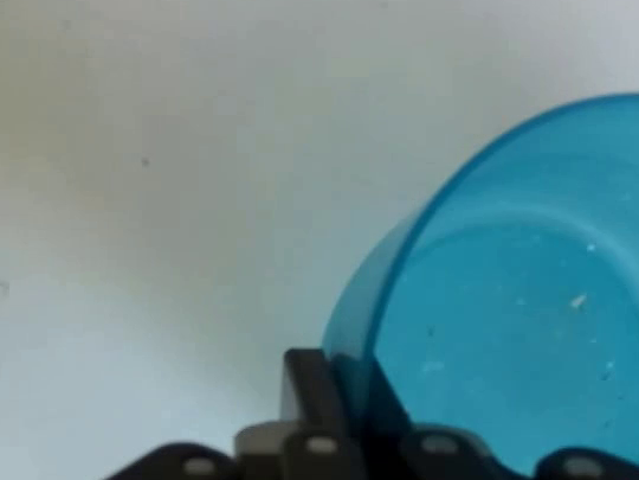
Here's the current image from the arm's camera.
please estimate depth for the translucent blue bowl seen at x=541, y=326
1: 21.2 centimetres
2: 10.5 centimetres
1
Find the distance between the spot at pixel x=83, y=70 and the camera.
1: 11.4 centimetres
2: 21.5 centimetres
2
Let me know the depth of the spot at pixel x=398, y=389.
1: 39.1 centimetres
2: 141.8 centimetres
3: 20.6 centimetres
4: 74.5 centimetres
3
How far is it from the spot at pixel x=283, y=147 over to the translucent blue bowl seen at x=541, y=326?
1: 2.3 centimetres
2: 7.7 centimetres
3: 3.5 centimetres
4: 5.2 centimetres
2
